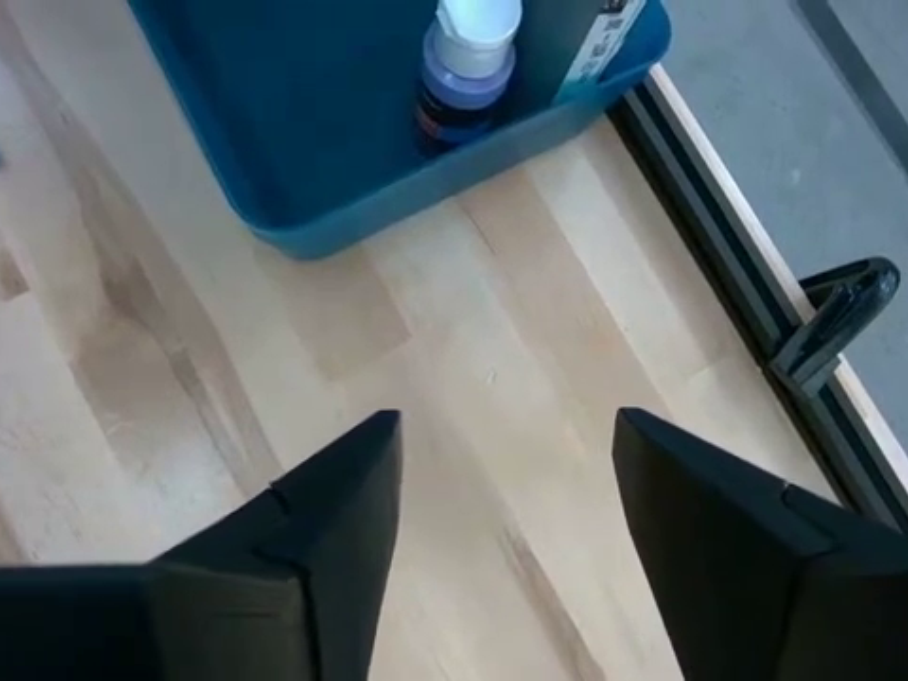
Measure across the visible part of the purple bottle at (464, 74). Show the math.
True size: about 3.0 cm
Edges: (423, 70), (507, 80)
Size in the image = sqrt((507 - 423)^2 + (80 - 70)^2) = 85 px
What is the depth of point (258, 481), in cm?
25.7
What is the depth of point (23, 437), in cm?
24.7
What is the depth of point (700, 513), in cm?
7.6
